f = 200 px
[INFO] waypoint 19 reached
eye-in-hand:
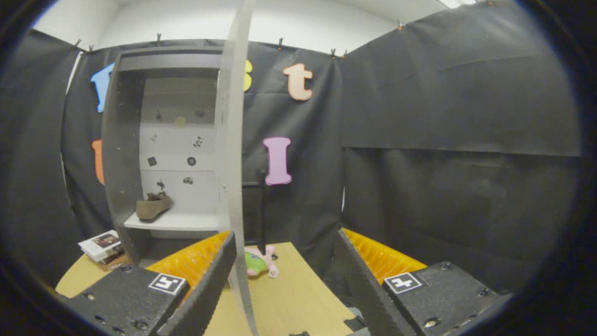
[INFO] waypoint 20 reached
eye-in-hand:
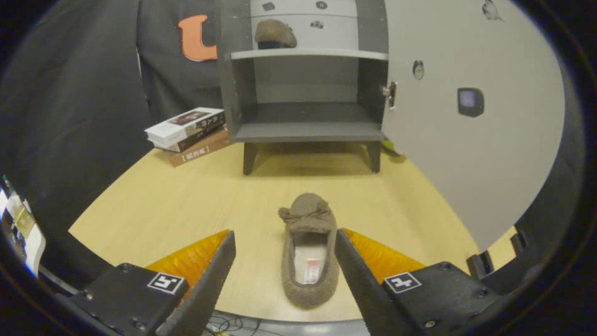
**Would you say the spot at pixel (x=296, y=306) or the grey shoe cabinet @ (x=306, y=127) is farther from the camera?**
The grey shoe cabinet @ (x=306, y=127)

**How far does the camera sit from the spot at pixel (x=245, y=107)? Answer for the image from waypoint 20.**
0.481 m

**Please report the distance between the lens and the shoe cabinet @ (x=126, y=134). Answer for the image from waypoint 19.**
0.508 m

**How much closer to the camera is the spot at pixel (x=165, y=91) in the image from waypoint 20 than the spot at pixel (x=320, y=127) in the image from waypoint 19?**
0.477 m

